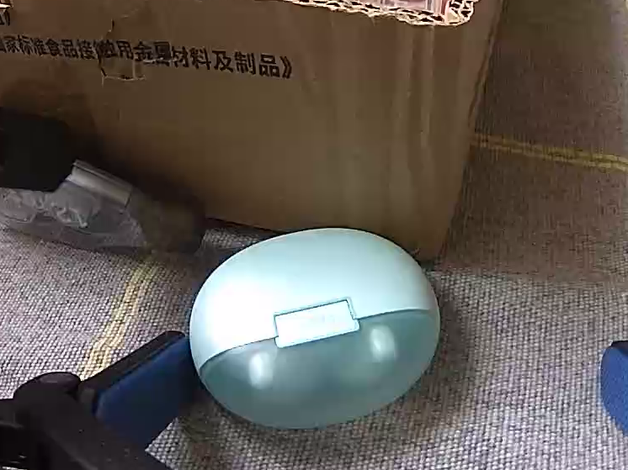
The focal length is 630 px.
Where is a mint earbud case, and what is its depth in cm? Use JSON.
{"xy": [314, 327], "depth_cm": 11.9}
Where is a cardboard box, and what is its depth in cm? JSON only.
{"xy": [253, 94], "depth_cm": 13.8}
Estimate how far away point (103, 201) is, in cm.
15.5
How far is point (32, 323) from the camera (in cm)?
15.5
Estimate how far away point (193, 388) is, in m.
0.13
